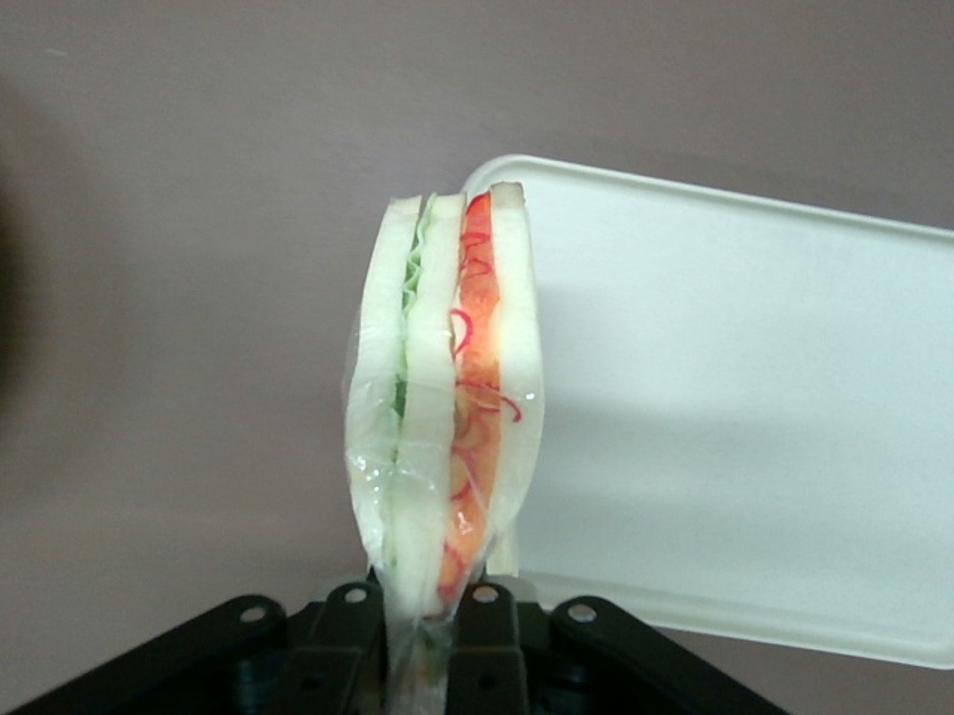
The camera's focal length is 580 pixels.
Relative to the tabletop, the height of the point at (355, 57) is 0.0 inches.
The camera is 13.6 inches above the tabletop.
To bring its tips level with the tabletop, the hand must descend 7.5 inches.
